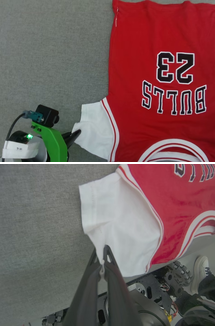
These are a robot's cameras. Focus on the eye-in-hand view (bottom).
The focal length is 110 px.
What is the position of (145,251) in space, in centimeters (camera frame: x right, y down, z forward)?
(5.5, 1.0, 16.4)

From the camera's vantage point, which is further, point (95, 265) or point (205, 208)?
point (205, 208)

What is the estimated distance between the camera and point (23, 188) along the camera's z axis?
0.10 metres

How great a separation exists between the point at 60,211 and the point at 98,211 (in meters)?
0.04

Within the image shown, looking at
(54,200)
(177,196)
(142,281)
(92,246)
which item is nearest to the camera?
(54,200)

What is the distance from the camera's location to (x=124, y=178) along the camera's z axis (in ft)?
0.42

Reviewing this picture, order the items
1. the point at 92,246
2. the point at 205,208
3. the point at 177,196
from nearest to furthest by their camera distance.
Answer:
the point at 92,246 < the point at 177,196 < the point at 205,208

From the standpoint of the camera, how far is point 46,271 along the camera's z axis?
0.12m

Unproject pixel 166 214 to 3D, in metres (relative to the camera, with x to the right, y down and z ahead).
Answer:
(0.091, -0.046, 0.174)

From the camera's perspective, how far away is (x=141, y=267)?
169 millimetres

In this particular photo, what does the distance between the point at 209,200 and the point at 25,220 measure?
308mm

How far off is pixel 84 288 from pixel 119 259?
0.303 ft

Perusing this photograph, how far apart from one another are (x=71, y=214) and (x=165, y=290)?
0.56 metres

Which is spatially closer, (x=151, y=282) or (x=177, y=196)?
(x=177, y=196)

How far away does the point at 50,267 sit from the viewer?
124 mm

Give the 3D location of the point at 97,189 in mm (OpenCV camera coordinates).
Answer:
(-11, -63, 121)

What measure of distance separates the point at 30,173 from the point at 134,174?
0.390ft

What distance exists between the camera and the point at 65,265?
0.431 ft

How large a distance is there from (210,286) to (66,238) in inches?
38.80

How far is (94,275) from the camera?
0.237 ft

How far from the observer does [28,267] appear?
11.4 cm

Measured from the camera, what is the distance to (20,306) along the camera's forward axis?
0.12m

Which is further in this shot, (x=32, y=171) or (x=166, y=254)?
(x=166, y=254)
